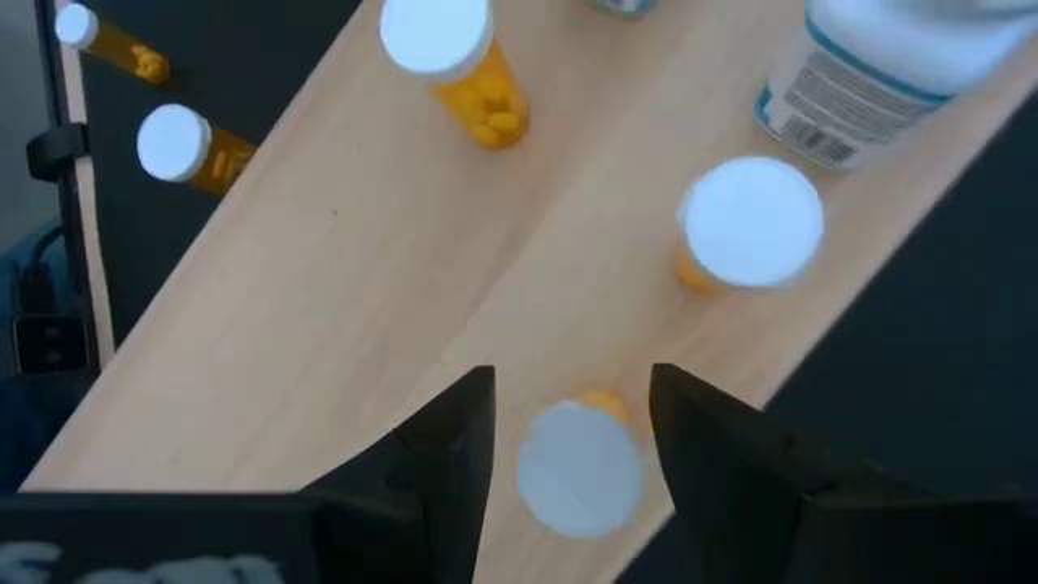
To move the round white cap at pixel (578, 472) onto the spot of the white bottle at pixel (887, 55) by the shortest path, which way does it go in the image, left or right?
right
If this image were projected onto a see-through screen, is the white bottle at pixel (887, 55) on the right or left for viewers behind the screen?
left
